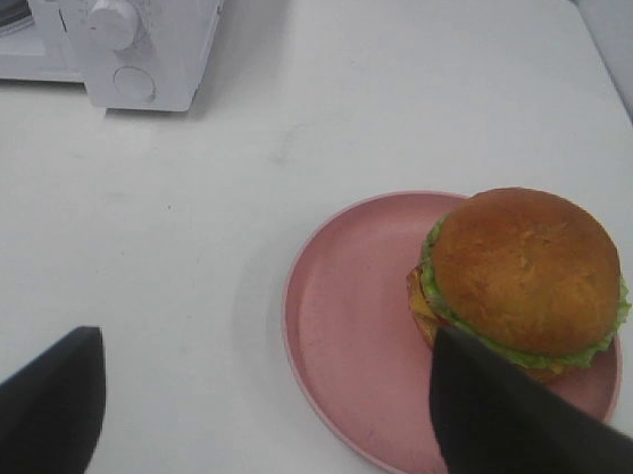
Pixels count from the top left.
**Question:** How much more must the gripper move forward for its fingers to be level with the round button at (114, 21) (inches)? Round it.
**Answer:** 14in

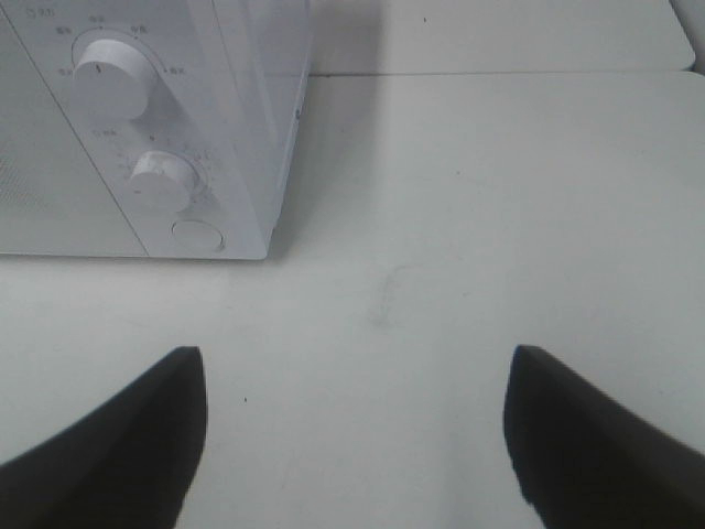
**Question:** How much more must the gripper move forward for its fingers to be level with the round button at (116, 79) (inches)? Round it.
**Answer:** 7in

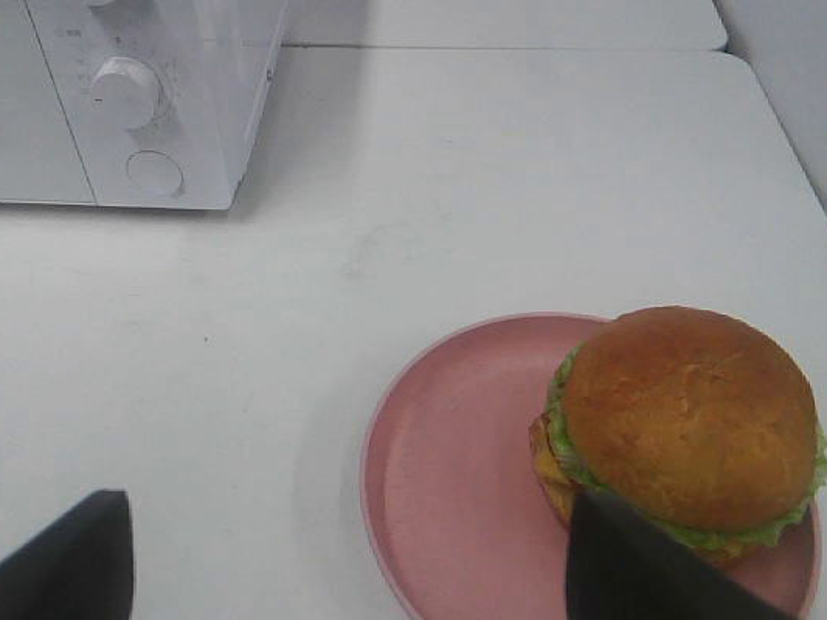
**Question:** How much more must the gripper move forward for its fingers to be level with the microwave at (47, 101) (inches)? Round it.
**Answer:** 15in

